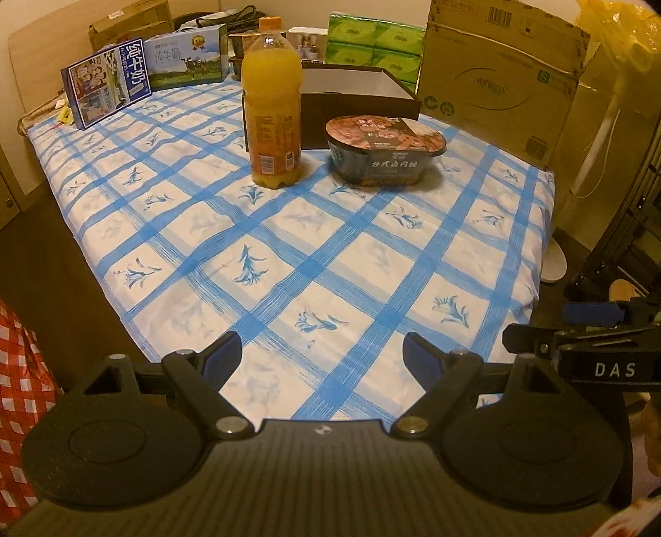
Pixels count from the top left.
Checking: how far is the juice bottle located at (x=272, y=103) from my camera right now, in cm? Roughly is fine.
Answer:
It's about 39 centimeters away.
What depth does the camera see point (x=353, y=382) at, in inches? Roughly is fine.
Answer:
12 inches.
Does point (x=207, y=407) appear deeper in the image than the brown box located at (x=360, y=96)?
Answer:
no
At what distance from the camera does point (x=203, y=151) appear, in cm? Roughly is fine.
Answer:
Around 57 centimeters.
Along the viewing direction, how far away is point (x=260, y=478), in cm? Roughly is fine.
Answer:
That's 4 centimeters.
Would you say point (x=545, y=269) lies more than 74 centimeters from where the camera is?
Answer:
yes
